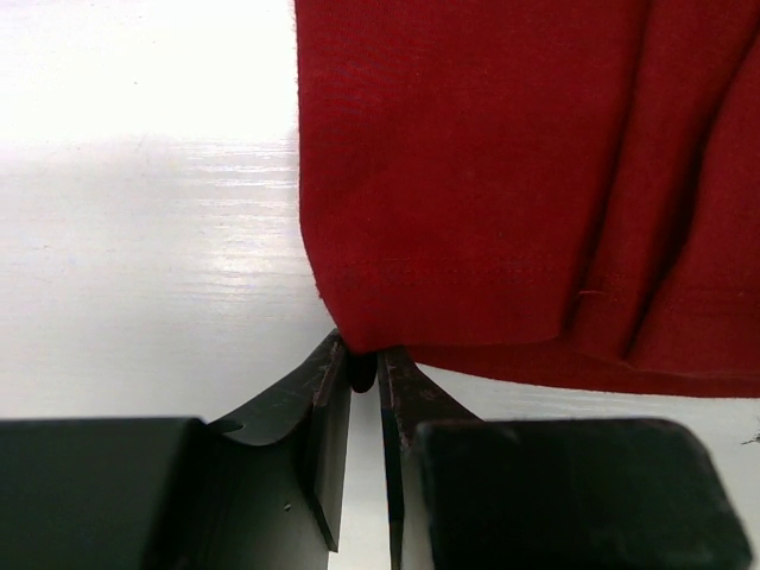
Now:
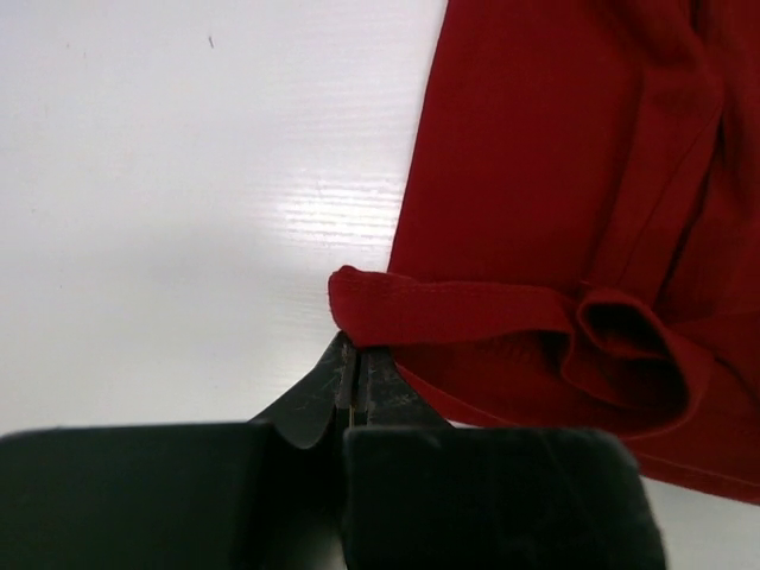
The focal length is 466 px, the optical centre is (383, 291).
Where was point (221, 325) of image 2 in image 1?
out of view
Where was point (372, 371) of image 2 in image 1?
on the gripper
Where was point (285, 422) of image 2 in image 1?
on the gripper
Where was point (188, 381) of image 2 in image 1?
out of view
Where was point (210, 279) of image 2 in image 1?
out of view
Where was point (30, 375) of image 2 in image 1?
out of view
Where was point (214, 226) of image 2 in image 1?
out of view
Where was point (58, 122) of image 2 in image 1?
out of view
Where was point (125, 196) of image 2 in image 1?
out of view
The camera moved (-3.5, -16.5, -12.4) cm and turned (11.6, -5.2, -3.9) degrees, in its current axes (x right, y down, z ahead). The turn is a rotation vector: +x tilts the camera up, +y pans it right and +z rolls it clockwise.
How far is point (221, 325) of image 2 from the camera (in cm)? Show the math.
In image 1: out of view, so can't triangulate
Depth: about 27.5 cm
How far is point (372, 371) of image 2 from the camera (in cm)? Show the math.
In image 1: it moves with the camera, so can't triangulate
Depth: about 10.7 cm
